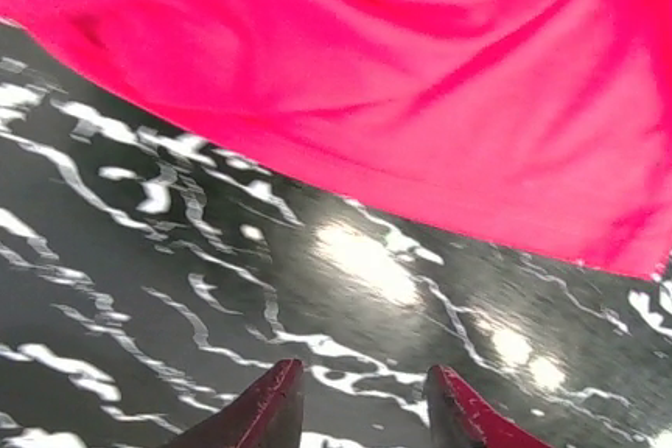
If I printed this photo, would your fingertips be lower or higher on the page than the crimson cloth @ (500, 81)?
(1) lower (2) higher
(1) lower
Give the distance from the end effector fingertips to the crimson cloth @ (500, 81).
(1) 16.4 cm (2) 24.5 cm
(1) 16.4 cm
